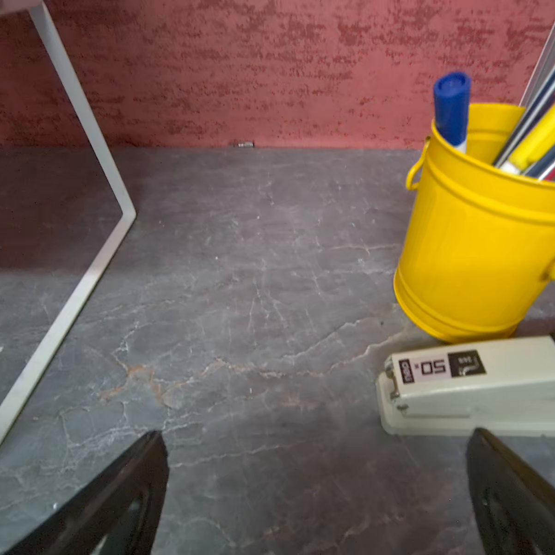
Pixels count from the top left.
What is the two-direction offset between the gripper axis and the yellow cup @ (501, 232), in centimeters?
Go 9.2 centimeters to the right and 3.5 centimeters up.

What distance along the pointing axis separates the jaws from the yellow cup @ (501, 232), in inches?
Roughly 3.3 inches.

